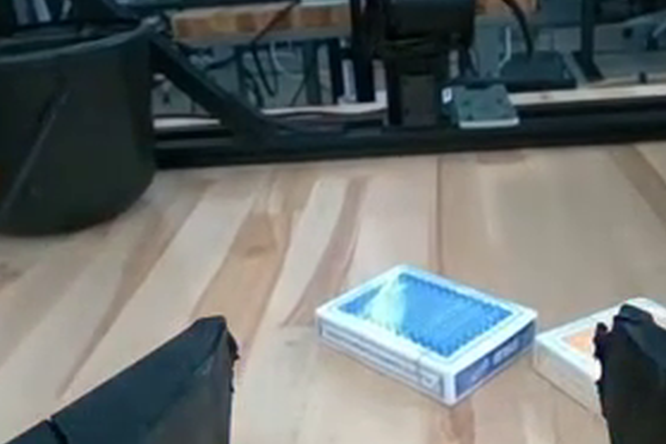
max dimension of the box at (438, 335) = 0.10 meters
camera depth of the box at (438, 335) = 0.37 meters
